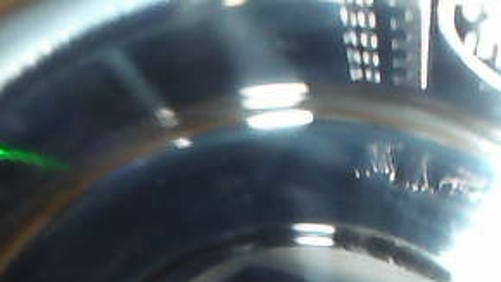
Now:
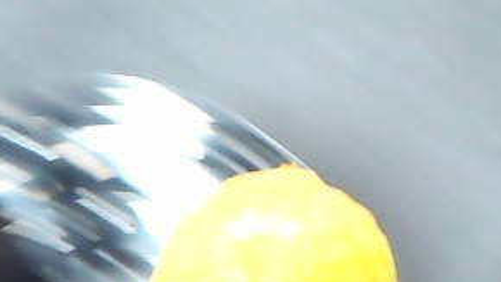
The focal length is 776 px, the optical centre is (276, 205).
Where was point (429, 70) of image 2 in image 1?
out of view
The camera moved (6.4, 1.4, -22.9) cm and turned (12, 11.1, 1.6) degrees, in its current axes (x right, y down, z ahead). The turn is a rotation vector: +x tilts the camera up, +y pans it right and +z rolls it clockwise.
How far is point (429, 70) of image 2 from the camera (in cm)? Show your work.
Match in image 1: out of view, so can't triangulate
Depth by eye ≈ 51.8 cm
